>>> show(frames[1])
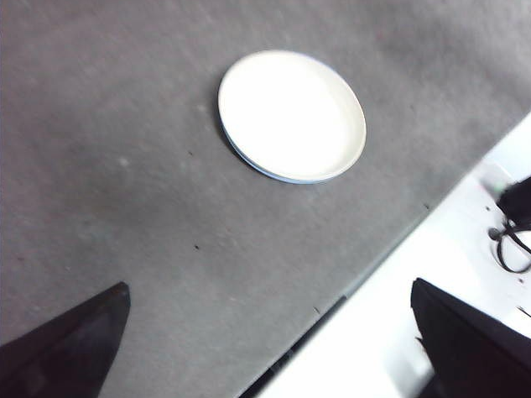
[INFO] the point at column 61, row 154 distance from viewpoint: 0.456 m
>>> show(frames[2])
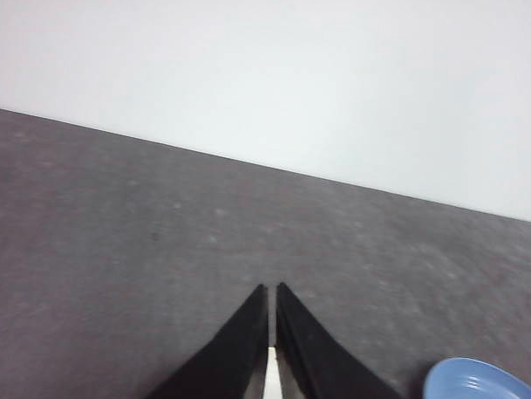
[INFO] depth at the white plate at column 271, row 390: 0.379 m
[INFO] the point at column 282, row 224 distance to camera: 0.643 m
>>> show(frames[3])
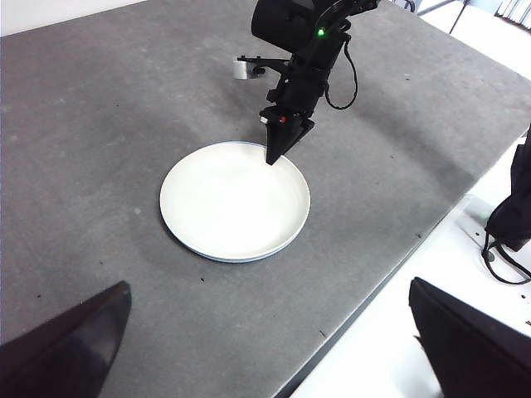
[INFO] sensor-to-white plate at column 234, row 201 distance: 0.540 m
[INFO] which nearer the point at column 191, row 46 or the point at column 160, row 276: the point at column 160, row 276
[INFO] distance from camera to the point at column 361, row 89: 0.769 m
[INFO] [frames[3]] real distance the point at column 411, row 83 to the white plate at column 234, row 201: 0.511 m
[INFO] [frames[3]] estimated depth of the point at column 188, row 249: 0.491 m
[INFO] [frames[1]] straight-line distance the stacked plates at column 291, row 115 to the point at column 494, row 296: 0.359 m
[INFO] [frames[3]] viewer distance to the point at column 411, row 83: 0.809 m
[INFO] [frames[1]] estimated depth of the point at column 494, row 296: 0.494 m
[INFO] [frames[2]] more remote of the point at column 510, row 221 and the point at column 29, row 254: the point at column 510, row 221
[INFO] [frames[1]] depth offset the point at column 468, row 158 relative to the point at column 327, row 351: 0.141 m
